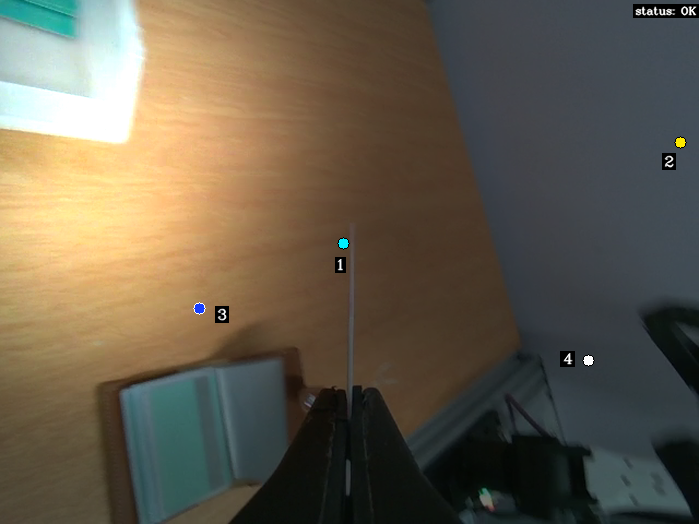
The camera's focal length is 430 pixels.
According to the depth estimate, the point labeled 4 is 73.3 cm from the camera.
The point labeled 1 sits 49.4 cm from the camera.
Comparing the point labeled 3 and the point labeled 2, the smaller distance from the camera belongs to the point labeled 3.
